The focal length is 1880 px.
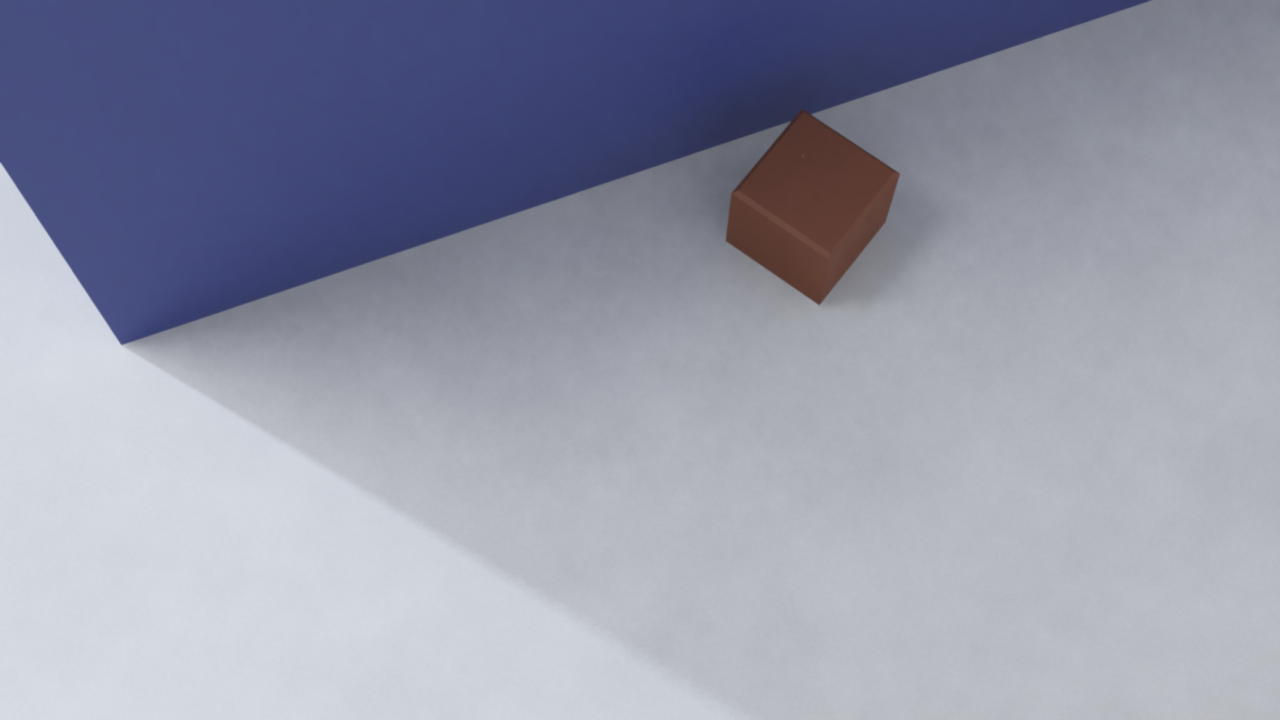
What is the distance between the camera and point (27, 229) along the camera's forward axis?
1.758ft

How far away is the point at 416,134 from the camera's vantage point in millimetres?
478

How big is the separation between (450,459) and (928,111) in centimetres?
17.4

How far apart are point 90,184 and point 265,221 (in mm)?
57

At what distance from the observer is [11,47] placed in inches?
15.18

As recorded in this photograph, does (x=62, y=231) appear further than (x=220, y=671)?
No

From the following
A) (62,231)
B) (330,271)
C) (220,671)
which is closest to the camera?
(62,231)

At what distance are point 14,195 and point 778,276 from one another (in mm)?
220

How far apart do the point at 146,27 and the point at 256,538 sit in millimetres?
159

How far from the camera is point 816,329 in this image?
0.527 meters

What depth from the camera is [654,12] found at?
1.532ft

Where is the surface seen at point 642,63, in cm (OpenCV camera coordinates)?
(0.1, -7.7, 48.8)

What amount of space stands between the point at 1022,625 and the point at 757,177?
0.454ft

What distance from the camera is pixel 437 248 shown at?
535mm

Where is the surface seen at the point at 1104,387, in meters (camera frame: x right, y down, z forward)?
(0.129, 0.008, 0.521)

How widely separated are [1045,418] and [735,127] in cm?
12.0

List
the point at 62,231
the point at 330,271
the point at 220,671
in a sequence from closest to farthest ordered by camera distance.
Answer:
the point at 62,231 → the point at 220,671 → the point at 330,271

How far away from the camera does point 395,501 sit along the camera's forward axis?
0.507m

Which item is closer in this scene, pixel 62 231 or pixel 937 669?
pixel 62 231

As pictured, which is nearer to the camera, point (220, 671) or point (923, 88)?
point (220, 671)

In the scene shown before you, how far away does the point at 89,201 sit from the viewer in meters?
0.450

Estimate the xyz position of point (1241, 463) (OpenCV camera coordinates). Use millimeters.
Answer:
(164, 28, 513)

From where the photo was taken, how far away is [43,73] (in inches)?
15.65
